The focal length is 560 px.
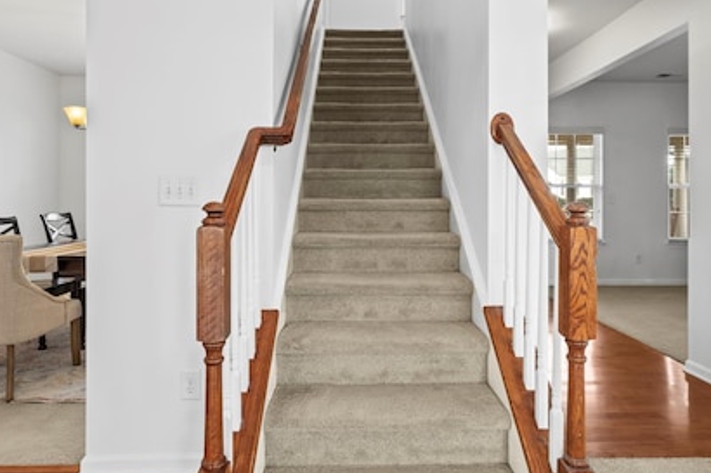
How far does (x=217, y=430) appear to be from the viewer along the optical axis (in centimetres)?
163

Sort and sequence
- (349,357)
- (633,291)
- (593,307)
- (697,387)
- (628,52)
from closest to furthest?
(593,307), (349,357), (697,387), (628,52), (633,291)

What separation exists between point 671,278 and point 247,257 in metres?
7.21

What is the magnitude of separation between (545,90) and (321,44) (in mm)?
3082

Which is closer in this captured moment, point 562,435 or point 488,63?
point 562,435

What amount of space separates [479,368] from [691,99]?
277 cm

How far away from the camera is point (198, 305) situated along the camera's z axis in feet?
5.17

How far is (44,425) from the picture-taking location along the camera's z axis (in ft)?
9.49

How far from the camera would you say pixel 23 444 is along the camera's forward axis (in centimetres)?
269

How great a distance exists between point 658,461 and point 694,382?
1359mm

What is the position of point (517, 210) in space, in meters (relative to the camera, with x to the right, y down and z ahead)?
(0.62, -0.10, 2.10)

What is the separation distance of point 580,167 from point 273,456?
669cm

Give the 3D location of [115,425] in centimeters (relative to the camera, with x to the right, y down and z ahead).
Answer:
(-101, 80, 240)

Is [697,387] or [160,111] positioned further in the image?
[697,387]

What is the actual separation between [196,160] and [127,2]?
728 millimetres

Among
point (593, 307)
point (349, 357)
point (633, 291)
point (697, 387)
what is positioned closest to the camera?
point (593, 307)

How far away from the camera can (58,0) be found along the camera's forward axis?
4685 millimetres

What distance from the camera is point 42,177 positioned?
22.7 ft

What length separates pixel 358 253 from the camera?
9.47ft

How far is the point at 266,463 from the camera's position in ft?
6.62

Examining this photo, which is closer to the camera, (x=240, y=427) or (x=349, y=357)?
(x=240, y=427)

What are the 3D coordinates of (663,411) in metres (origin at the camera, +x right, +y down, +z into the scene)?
(1.67, 0.95, 3.04)

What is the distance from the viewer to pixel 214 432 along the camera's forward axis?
1.62 metres
